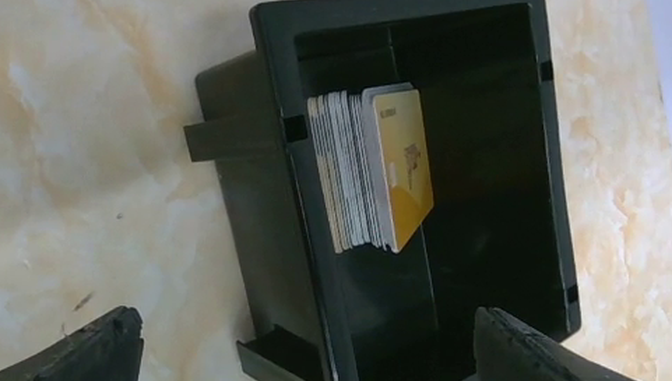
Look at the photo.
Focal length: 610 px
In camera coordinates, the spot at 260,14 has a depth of 0.165 m.
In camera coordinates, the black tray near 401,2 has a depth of 0.192 m.
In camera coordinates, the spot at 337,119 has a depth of 0.206 m.
